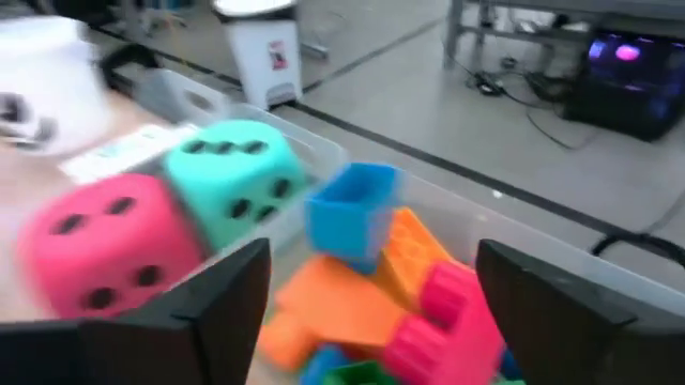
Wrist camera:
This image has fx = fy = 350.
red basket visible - NO.
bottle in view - NO.
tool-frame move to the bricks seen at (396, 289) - 1.6 centimetres right, 4.9 centimetres down and 5.0 centimetres forward.
